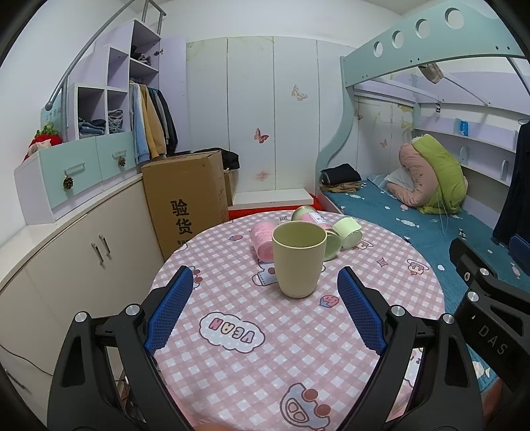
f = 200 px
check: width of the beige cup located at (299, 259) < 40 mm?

No

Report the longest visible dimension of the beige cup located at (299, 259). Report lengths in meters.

0.121

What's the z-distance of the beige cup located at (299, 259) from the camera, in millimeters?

258

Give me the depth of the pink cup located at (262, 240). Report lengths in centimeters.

37.7

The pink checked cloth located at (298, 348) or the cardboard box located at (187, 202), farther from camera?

cardboard box

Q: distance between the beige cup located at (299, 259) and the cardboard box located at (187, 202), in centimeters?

98.0

